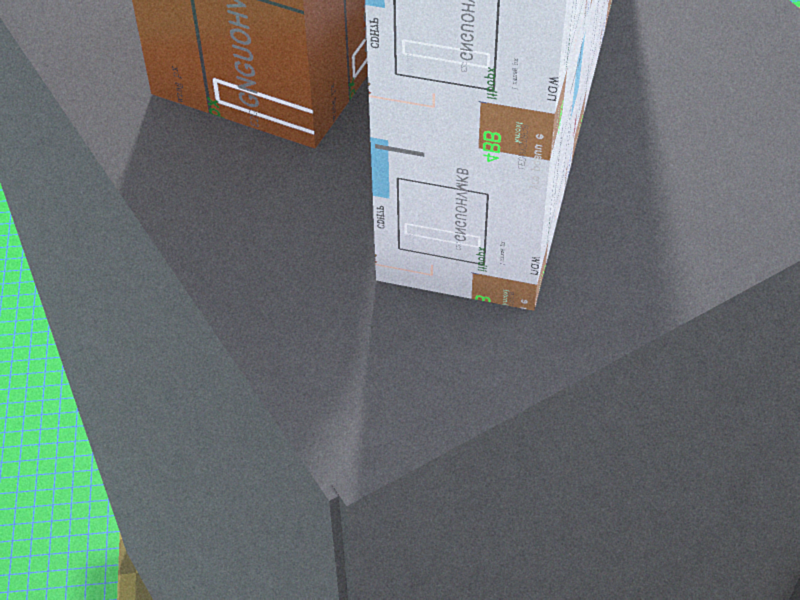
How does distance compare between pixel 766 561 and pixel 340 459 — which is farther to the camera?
pixel 766 561

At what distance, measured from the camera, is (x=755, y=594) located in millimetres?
746

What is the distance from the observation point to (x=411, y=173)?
1.419 ft

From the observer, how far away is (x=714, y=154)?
516 mm

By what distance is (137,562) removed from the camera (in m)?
1.125

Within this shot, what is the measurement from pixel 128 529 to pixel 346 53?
642mm

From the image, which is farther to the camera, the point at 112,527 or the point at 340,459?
the point at 112,527

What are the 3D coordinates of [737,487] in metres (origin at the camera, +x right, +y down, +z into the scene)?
(0.149, 0.083, 0.610)

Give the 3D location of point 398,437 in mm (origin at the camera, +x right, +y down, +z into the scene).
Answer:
(0, 44, 439)

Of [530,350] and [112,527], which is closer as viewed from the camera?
[530,350]

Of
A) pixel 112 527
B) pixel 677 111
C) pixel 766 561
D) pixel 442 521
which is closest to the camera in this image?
pixel 442 521

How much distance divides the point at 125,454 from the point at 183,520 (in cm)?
12.4

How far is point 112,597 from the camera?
1886 mm

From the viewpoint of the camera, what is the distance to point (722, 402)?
1.747 ft

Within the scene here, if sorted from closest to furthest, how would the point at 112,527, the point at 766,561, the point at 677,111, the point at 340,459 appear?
the point at 340,459
the point at 677,111
the point at 766,561
the point at 112,527

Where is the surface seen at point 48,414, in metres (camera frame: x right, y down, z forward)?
(-0.529, 0.172, 2.076)

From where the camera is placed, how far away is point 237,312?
47.1 cm

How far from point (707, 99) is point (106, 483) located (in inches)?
26.27

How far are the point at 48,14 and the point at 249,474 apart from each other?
21.0cm

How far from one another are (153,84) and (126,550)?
713 mm

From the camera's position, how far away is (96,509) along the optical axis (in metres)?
1.972

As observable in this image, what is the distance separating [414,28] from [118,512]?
30.21 inches

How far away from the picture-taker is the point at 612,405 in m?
0.479
